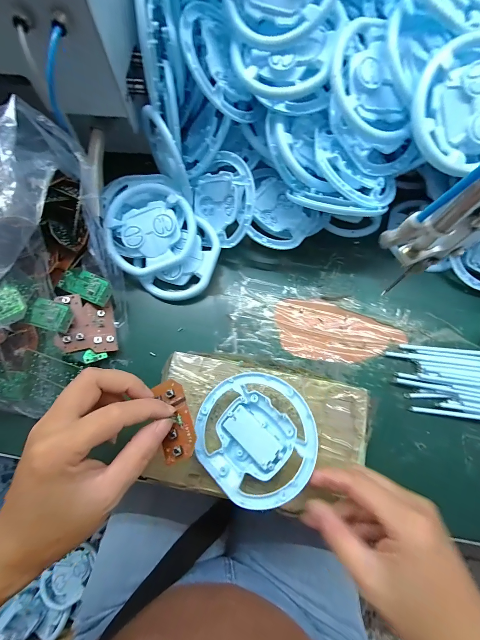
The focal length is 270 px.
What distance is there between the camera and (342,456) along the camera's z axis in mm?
259

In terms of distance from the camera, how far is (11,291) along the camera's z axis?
27.9cm

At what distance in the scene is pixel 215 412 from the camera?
26.9 centimetres

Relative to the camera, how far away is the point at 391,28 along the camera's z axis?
231mm

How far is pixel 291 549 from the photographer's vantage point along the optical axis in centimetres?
35.6

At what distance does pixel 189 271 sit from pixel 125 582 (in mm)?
364

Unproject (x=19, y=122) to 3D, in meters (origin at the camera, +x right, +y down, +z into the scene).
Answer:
(-0.170, -0.152, 0.212)

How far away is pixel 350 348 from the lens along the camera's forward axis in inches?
12.44

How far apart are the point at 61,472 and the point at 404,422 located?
31.0cm

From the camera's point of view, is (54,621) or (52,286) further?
(54,621)

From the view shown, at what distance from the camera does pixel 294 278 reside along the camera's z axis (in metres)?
0.34

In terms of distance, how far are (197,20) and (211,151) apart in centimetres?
10.9

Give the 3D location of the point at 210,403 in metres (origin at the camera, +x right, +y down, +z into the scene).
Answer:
(-0.028, 0.078, 0.255)

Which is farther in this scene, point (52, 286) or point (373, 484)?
point (52, 286)

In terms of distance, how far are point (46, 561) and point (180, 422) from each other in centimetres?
10.4

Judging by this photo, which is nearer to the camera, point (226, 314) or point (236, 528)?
point (226, 314)

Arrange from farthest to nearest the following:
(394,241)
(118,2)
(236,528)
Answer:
(236,528) > (118,2) > (394,241)

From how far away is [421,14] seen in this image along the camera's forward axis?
23.5 centimetres

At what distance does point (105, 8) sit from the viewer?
23.2cm

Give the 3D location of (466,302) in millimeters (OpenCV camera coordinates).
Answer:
(279, -21, 338)

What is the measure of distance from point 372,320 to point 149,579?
39.5 cm

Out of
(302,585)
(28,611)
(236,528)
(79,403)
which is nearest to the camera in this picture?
(79,403)

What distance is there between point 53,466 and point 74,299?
0.19 metres
